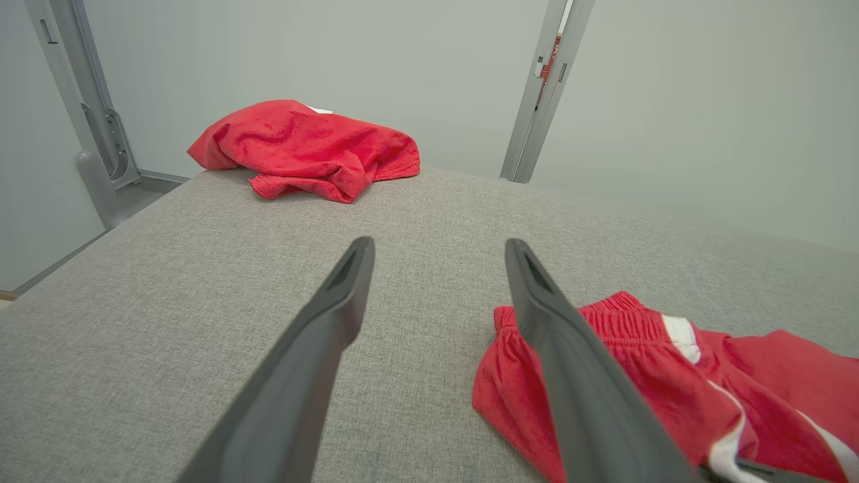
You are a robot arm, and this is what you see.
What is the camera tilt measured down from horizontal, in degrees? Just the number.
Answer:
38
